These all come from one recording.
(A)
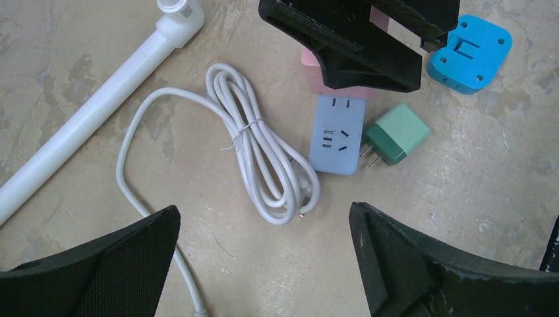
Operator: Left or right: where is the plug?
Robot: right
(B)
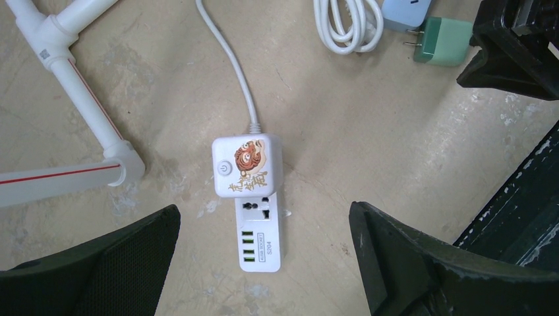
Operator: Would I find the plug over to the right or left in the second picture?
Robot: right
